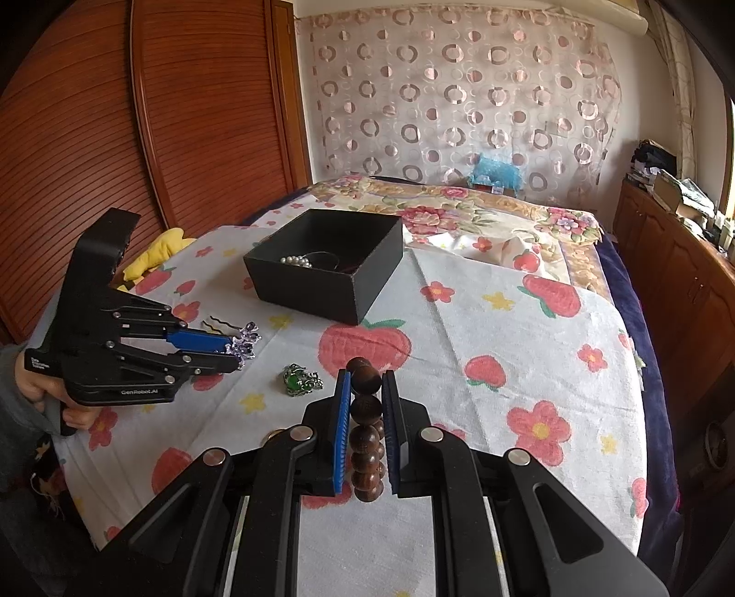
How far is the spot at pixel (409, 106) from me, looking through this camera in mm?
1611 mm
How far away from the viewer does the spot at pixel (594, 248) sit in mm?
844 mm
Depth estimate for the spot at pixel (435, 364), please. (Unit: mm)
221 mm
